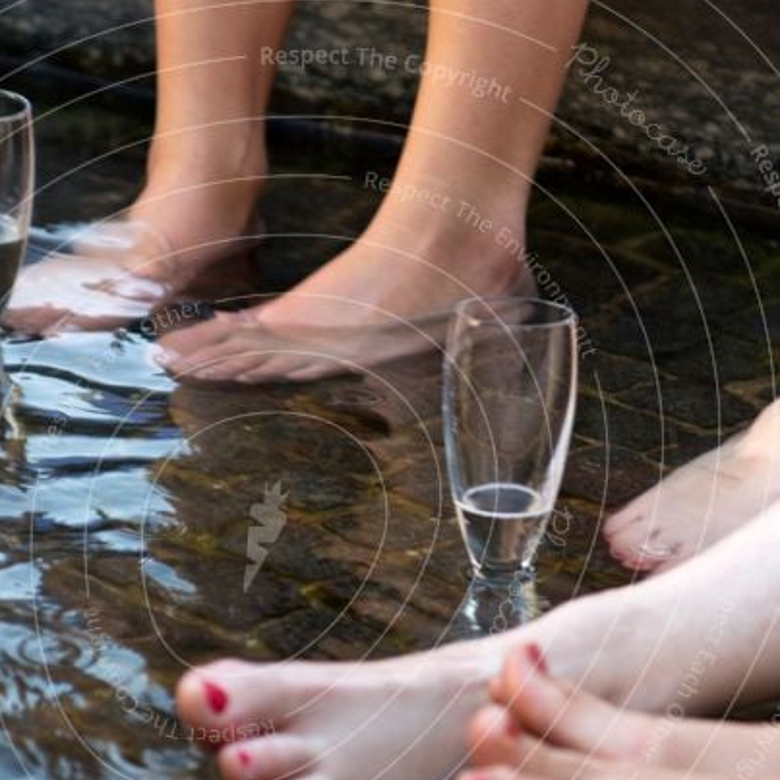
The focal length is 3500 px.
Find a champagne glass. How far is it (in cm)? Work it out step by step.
Location: (508, 426)
Edge pixels: (498, 583), (517, 297)
Apparent size = sqrt((517 - 498)**2 + (583 - 297)**2) = 287 px
Physical size ~ 14.5 cm
Distance = focal length * physical size / apparent size = 3500 * 14.5 / 287 = 176.8 cm
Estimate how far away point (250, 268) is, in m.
2.196
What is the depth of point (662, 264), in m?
2.247
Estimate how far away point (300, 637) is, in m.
1.791
